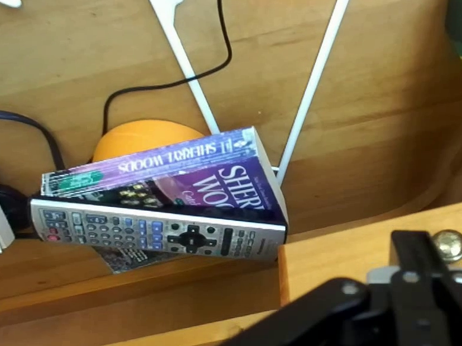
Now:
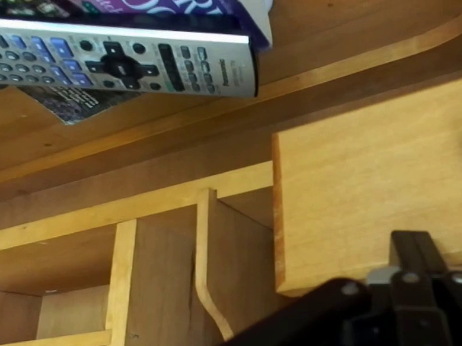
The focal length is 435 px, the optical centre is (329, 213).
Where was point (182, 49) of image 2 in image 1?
[240, 232]
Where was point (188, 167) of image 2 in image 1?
[175, 306]
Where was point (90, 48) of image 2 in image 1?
[177, 228]
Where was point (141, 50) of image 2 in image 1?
[211, 231]
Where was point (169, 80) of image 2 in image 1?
[220, 249]
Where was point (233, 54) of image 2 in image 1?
[273, 236]
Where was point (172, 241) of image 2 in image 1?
out of view
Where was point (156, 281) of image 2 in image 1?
out of view
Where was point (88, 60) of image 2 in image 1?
[170, 235]
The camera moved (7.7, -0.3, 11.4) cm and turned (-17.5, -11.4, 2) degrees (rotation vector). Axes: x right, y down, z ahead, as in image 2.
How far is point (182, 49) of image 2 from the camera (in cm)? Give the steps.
In image 1: (240, 232)
Lens distortion: small
Without the rotation = (240, 232) rotated by (17.5, 11.4, -2) degrees = (325, 99)
Parallax in x = 325 - 182 = 143 px
Pixels from centre = 325 - 329 = -4 px
Depth = (focal length * move right - pixels from centre * move ahead) / parallax = (435 * 7.7 - (-4) * 11.4) / 143 = (3349.5 - (-45.6)) / 143 = 3395.1 / 143 = 23.7 cm
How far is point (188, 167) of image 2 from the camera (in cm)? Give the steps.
In image 1: (175, 306)
Lens distortion: small
Without the rotation = (175, 306) rotated by (17.5, 11.4, -2) degrees = (270, 174)
Parallax in x = 270 - 188 = 82 px
Pixels from centre = 270 - 329 = -59 px
Depth = (focal length * move right - pixels from centre * move ahead) / parallax = (435 * 7.7 - (-59) * 11.4) / 82 = (3349.5 - (-672.6)) / 82 = 4022.1 / 82 = 49.0 cm
